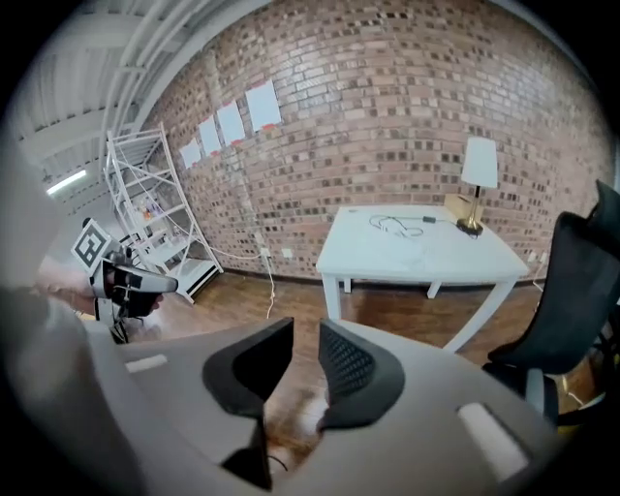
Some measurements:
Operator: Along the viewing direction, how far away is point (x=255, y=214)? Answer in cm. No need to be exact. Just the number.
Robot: 119
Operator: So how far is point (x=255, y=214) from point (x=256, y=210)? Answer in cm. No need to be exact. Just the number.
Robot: 4
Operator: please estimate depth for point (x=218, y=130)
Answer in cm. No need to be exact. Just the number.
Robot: 84
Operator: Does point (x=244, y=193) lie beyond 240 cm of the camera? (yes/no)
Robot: No
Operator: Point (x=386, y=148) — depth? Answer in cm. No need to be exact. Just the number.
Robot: 66
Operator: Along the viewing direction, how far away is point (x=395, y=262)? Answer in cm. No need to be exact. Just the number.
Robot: 41
